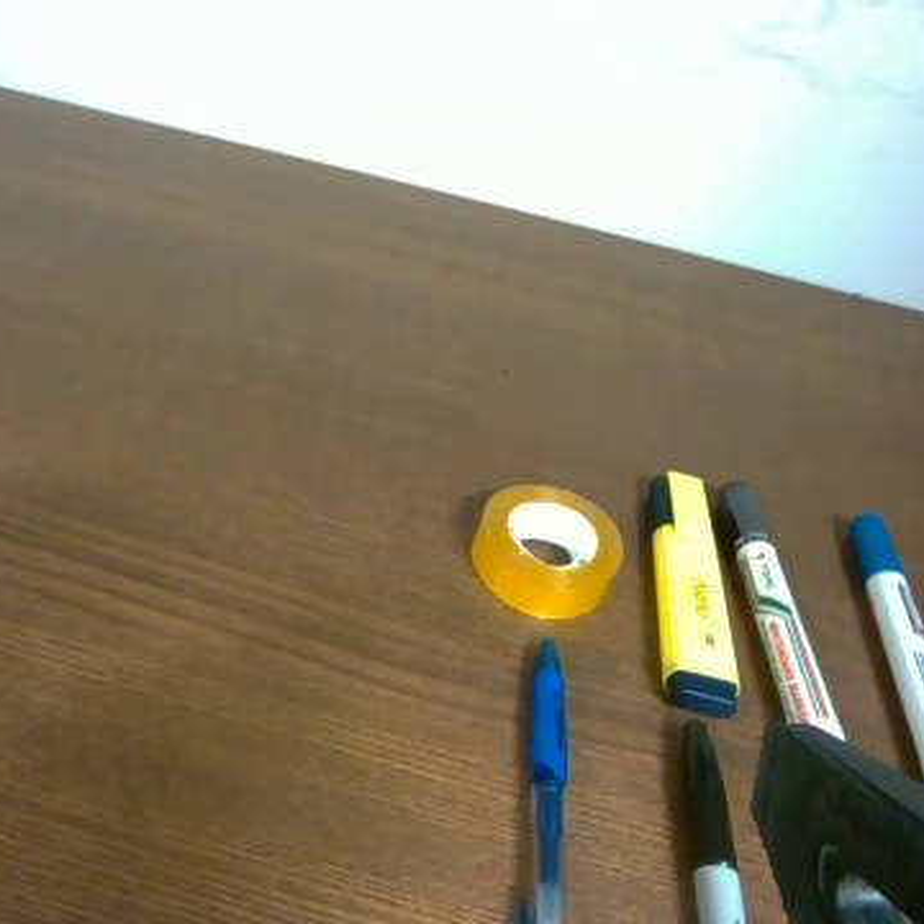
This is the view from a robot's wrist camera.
Prompt: Left/right offset of the white marker near (794, 666) with respect to the end effector?
A) right: 0.153 metres B) left: 0.153 metres
Response: A

Prompt: Given the gripper's current pointing direction, how far ahead of the fingertips is the yellow highlighter?
A) 0.334 metres B) 0.170 metres
Response: B

Prompt: Left or right of the gripper: the yellow tape roll?
A) right B) left
Response: A

Prompt: From the wrist camera view, is the blue pen near (550, 719) on the gripper's left side?
A) Yes B) No
Response: B

Prompt: How big is the sideways gap from the hand to the yellow highlighter, and which way?
A) right: 0.118 metres B) left: 0.118 metres
Response: A

Prompt: Would the gripper still be short of the blue pen near (550, 719) after advancing 0.08 metres in the direction it points?
A) Yes B) No
Response: A

Prompt: What's the approach distance from the fingertips to the white marker near (794, 666)?
A) 0.553 metres B) 1.003 metres C) 0.168 metres D) 0.305 metres
Response: C

